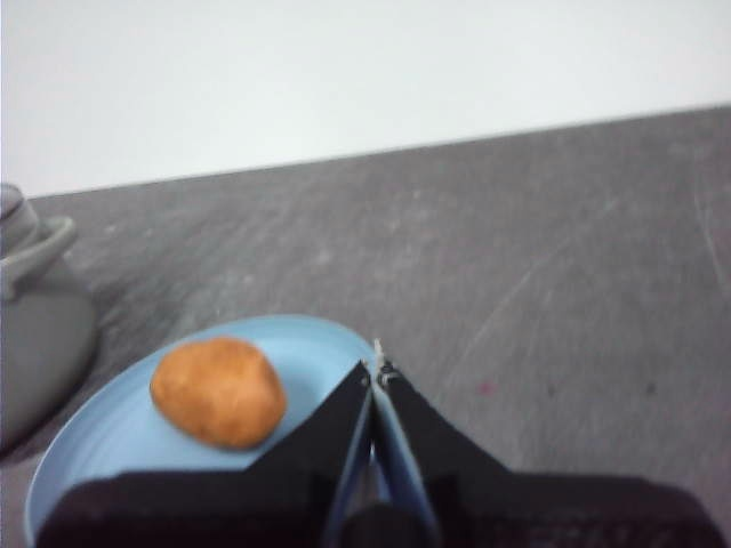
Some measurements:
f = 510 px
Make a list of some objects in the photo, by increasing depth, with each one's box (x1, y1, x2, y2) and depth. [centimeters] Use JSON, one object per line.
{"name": "orange food item", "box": [150, 337, 287, 448], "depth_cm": 27.2}
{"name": "light blue plate", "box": [24, 315, 375, 546], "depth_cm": 33.2}
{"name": "gray pot", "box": [0, 183, 97, 451], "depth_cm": 34.6}

